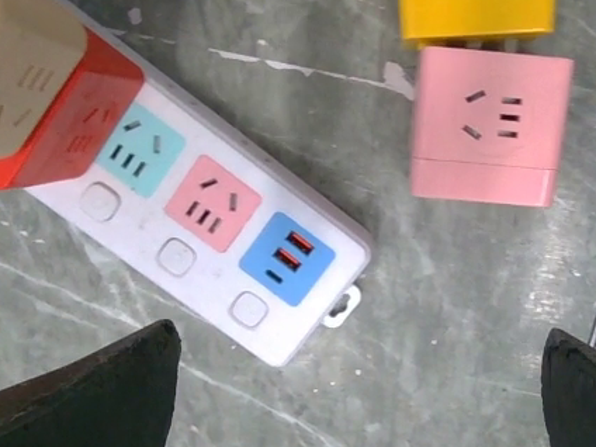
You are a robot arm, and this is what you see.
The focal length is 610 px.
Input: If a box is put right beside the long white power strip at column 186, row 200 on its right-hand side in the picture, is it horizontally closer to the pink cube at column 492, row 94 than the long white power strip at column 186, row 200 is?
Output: yes
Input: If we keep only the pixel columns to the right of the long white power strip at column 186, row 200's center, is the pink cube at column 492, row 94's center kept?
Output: yes
